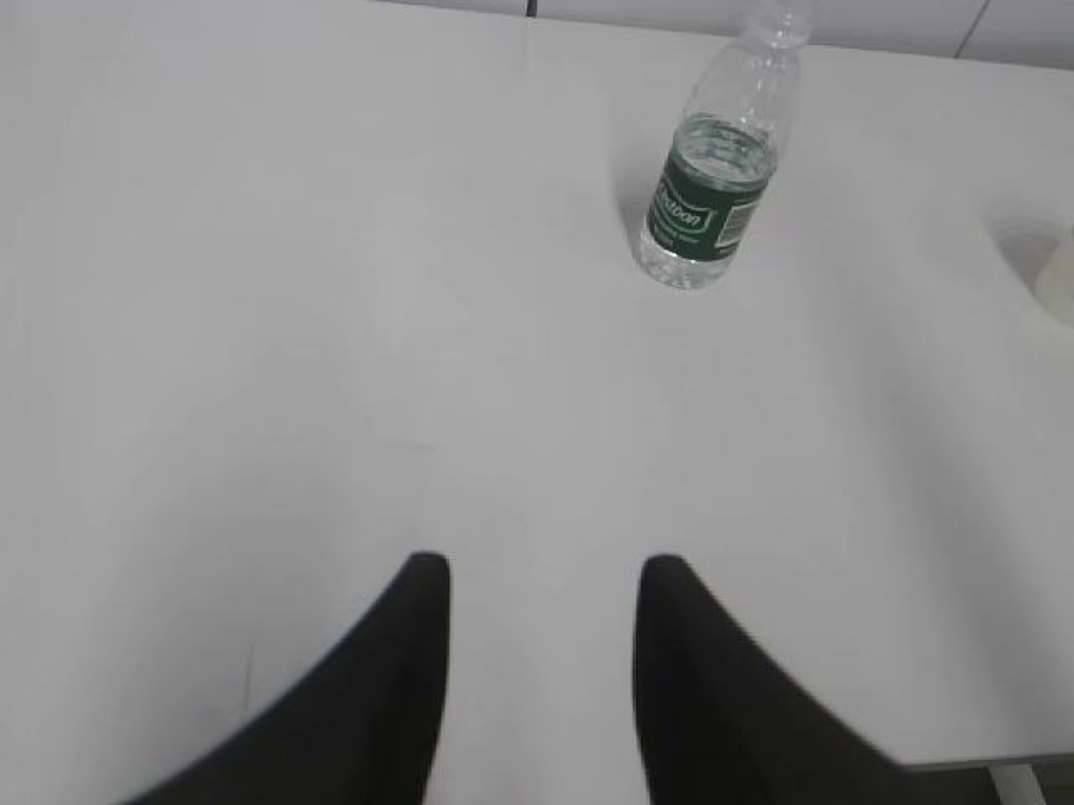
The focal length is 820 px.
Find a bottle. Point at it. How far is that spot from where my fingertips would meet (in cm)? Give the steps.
Where the fingertips would meet: at (552, 592), depth ~ 12.0 cm
Bottle: at (729, 141), depth ~ 42.2 cm
Forward = object depth - fingertip depth = 42.2 - 12.0 = 30.2 cm
Right of the fingertips ~ 9.6 cm
Down from the fingertips ~ -15.1 cm
Distance = sqrt(forward**2 + right**2 + down**2) = sqrt(30.2**2 + 9.6**2 + (-15.1)**2) = 35.1 cm
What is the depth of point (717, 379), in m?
0.451
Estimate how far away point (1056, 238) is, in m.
0.575
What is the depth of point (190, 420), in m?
0.389
